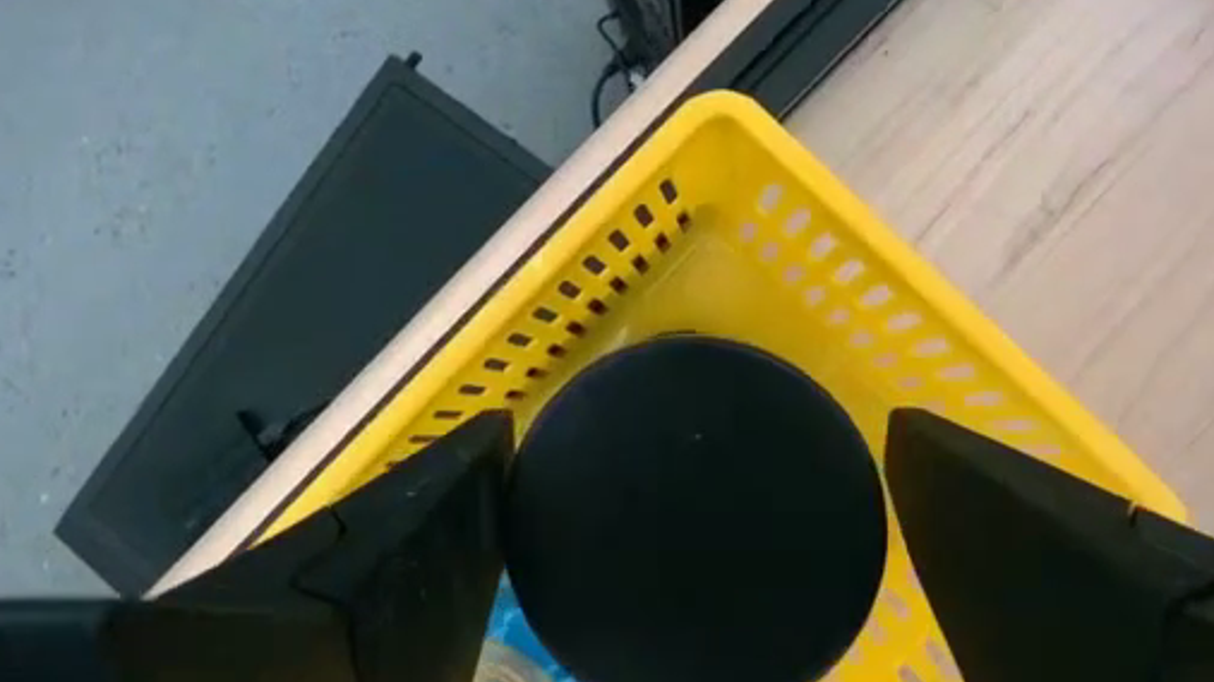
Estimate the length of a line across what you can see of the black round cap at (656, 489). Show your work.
Real span: about 4.2 cm
Edges: (560, 393), (833, 667)
Apparent span = sqrt((833 - 560)^2 + (667 - 393)^2) = 387 px
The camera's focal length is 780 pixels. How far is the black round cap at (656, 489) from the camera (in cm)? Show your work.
Distance = focal length * real span / apparent span = 780 * 4.2 / 387 = 8.5 cm
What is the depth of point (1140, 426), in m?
0.176
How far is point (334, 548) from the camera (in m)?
0.066
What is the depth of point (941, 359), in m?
0.142
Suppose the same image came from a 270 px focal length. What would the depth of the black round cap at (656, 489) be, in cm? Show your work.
Distance = focal length * real span / apparent span = 270 * 4.2 / 387 = 2.9 cm
